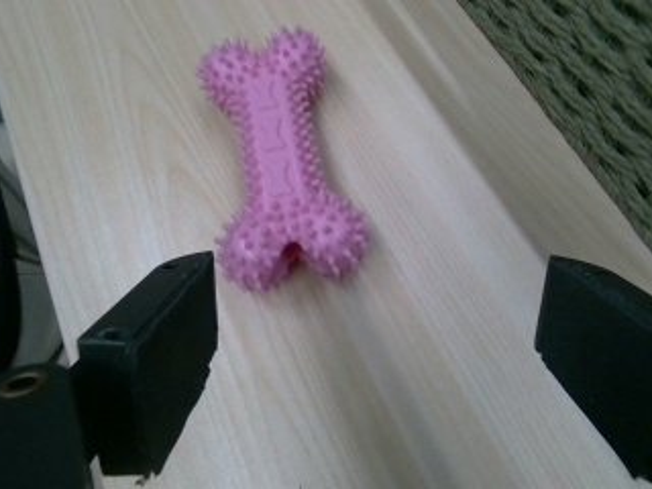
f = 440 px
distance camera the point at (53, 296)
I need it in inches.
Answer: 7.6
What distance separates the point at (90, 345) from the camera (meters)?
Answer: 0.064
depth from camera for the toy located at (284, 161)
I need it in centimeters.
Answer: 17.4
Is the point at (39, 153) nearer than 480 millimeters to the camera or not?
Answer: Yep.
